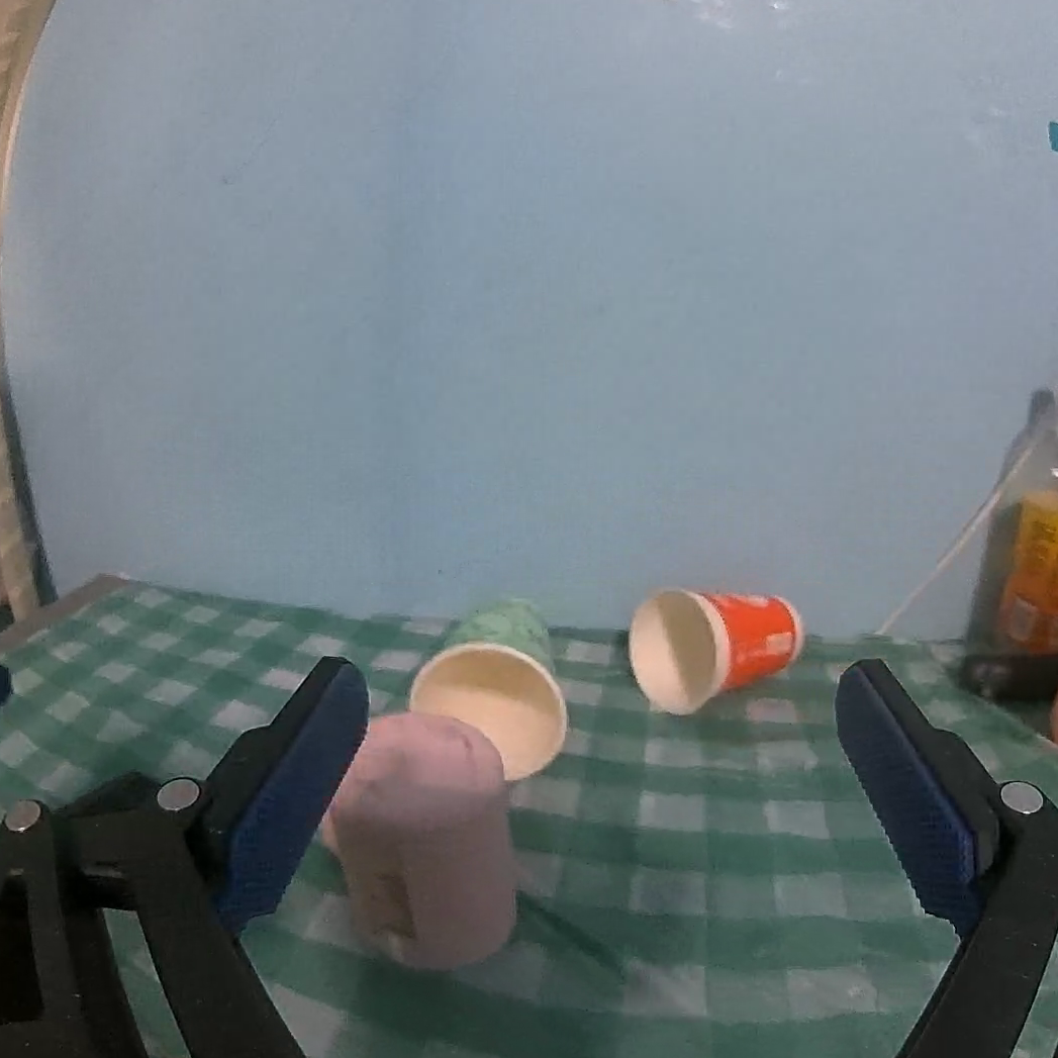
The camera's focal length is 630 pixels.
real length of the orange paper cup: 12 centimetres
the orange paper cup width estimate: 7 centimetres
